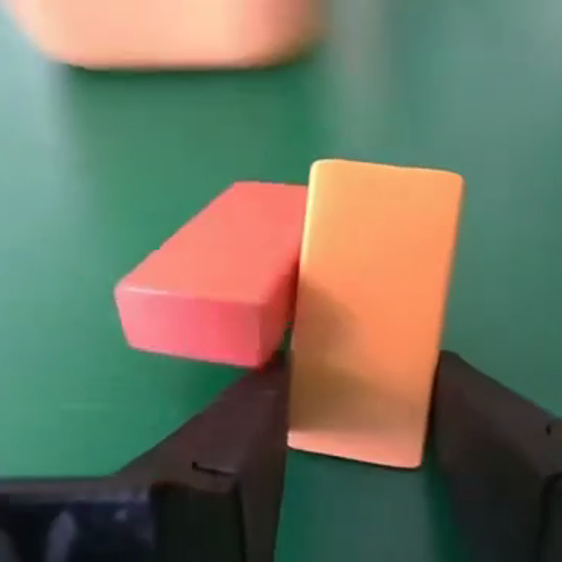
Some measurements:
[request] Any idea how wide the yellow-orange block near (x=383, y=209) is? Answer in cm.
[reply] It measures about 2.8cm.
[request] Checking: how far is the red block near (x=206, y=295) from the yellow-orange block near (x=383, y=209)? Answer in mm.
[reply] Best guess: 36mm.
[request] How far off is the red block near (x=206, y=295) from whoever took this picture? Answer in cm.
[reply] Maybe 8.6cm.
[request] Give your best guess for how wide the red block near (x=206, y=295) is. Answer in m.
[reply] It's about 0.028m across.
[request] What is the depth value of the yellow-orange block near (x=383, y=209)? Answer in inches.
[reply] About 3.7in.
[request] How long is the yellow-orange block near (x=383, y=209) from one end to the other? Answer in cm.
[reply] 5.7cm, roughly.
